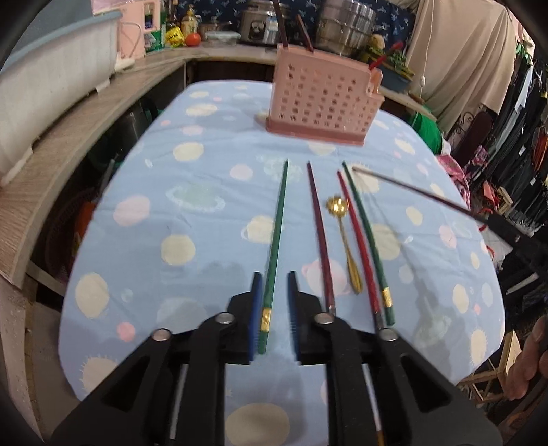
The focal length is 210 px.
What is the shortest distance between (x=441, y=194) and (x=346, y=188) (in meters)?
0.246

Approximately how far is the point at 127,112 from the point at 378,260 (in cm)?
66.5

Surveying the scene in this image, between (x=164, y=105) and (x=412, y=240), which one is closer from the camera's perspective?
(x=412, y=240)

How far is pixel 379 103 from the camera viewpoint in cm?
28.1

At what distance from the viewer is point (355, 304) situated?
18.4 cm

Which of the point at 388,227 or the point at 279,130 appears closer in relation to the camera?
the point at 388,227

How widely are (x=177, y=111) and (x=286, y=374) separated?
43.9 cm

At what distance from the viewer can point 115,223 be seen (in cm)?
18.8

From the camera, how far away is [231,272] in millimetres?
185

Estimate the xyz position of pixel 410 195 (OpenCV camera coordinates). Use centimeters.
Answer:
(22.5, -4.5, 29.5)

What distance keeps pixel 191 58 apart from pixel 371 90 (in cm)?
48.3

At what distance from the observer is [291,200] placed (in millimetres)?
246

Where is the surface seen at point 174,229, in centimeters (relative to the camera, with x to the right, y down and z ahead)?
(-10.3, 0.7, 19.9)

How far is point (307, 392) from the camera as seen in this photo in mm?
132

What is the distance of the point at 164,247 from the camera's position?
186mm

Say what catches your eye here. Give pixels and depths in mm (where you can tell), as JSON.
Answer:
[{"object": "wooden counter", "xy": [86, 113]}, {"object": "pink perforated utensil basket", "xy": [322, 101], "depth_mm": 280}, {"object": "green chopstick", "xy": [276, 237], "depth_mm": 214}, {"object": "dark red chopstick", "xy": [411, 190], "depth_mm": 303}, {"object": "gold spoon", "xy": [346, 240], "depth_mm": 226}]

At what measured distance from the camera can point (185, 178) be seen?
0.240 m

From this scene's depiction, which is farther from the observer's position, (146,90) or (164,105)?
(164,105)
